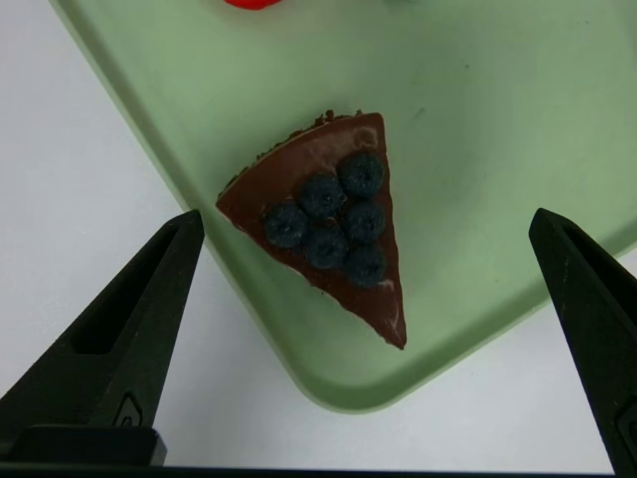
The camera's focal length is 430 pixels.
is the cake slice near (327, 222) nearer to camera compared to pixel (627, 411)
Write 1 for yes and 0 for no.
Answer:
0
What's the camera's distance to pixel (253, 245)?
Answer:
19.5 centimeters
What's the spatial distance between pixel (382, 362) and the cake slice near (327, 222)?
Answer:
8.2 centimeters
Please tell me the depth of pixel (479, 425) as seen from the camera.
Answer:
21.4 centimeters
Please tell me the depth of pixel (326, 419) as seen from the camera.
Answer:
20.5 centimeters
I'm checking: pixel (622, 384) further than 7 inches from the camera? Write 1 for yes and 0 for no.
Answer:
0
